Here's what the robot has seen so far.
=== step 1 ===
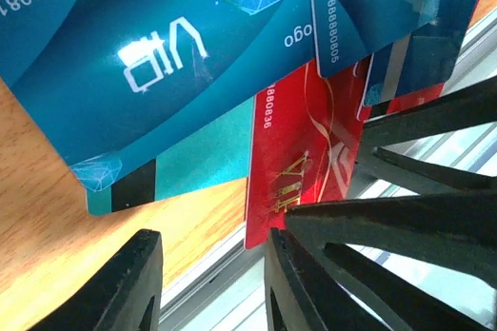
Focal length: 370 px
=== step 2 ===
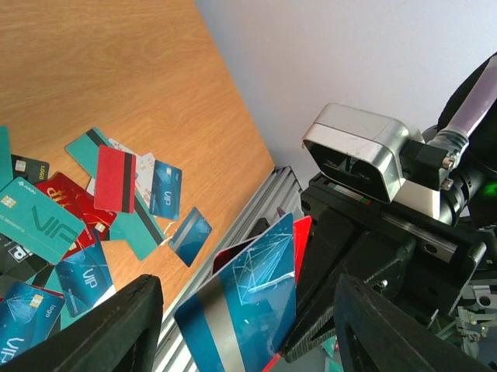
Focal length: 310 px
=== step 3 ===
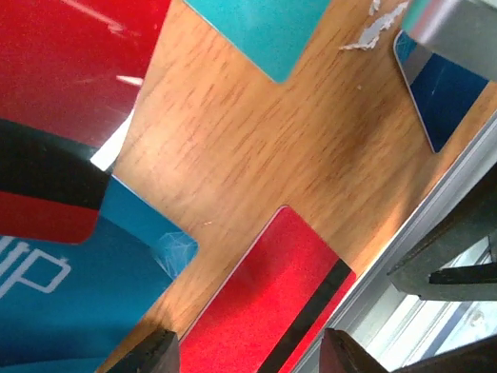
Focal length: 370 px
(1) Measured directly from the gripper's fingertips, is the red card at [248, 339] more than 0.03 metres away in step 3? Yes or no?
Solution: No.
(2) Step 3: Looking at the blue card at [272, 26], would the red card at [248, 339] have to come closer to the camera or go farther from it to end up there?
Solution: closer
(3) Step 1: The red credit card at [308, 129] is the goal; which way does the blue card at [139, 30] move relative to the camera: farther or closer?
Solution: farther
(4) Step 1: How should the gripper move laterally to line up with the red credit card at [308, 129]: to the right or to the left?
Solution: right
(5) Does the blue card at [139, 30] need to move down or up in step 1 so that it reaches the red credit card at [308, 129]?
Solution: down
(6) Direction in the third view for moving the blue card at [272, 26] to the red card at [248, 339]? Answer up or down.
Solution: down
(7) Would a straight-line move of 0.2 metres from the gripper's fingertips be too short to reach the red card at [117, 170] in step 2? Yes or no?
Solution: Yes.
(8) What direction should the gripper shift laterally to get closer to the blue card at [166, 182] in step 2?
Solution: left
